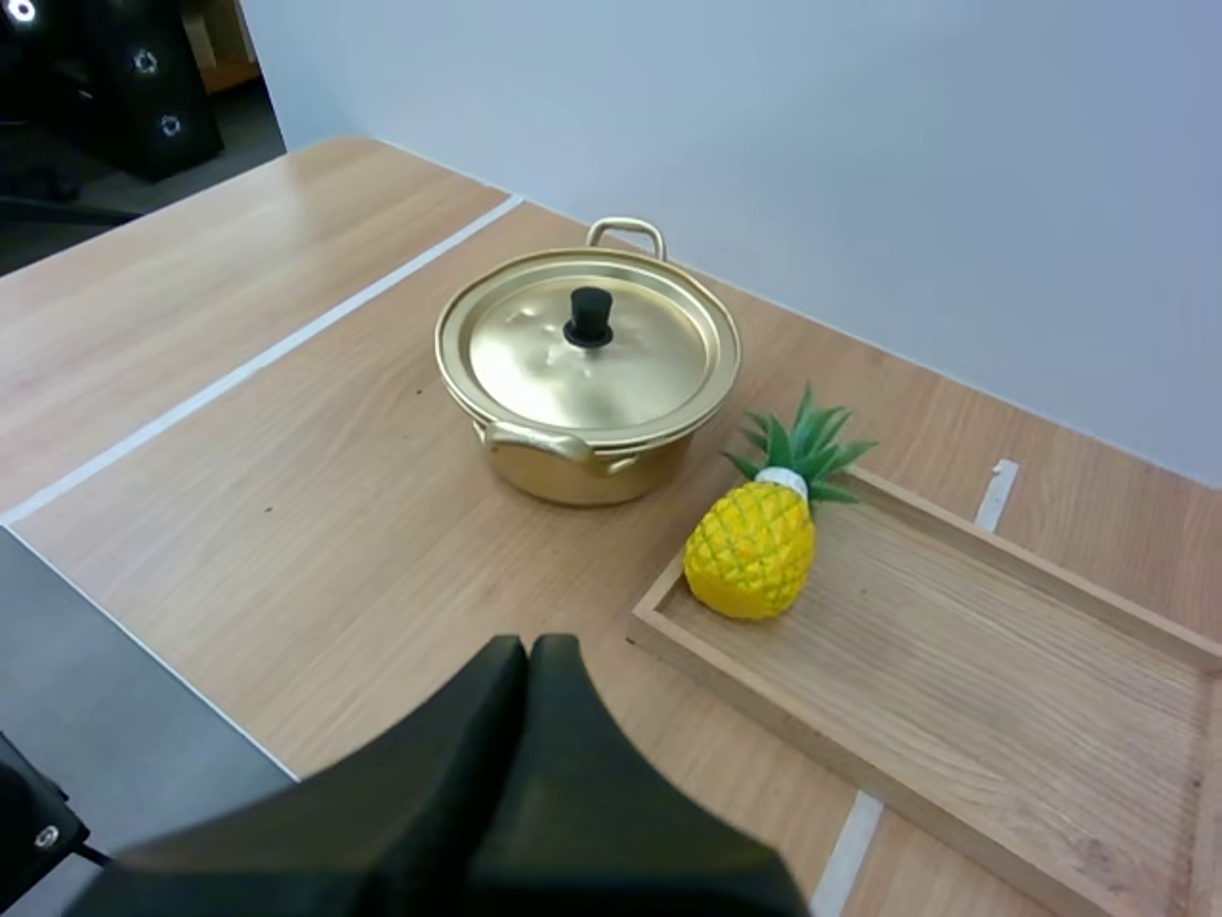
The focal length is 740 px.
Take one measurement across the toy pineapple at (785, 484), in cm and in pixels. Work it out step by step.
Actual span: about 12.3 cm
Edge pixels: (710, 607), (833, 407)
Apparent span = sqrt((833 - 710)^2 + (607 - 407)^2) = 235 px
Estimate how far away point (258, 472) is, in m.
0.431
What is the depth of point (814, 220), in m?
0.517
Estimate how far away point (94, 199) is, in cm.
200.7
